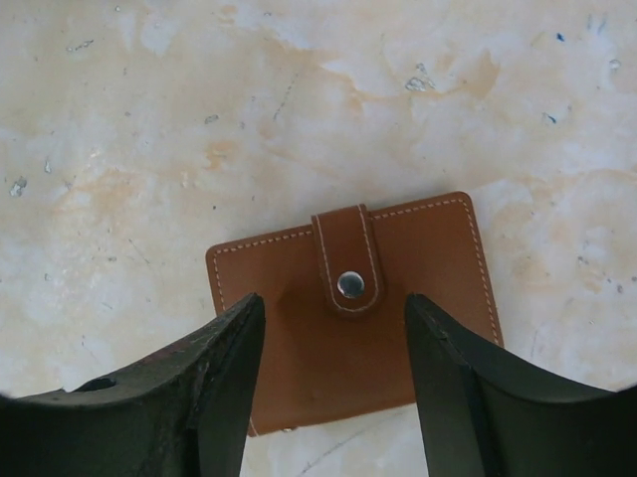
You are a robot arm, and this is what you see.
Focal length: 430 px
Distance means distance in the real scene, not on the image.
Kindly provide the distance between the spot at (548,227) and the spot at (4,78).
Around 236 millimeters
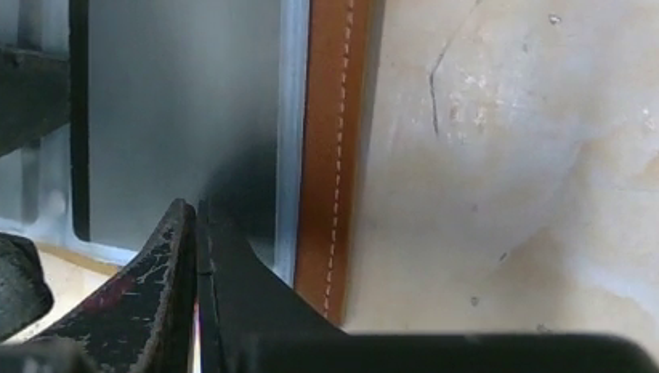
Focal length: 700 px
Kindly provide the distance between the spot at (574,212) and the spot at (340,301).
Around 50 millimeters
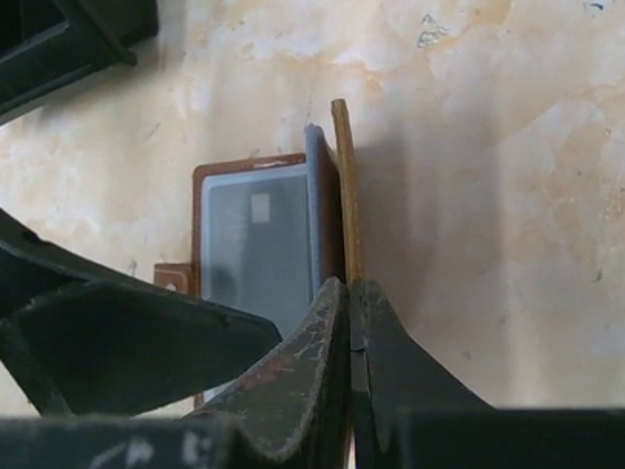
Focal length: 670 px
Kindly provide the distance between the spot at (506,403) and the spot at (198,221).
Around 139 millimeters
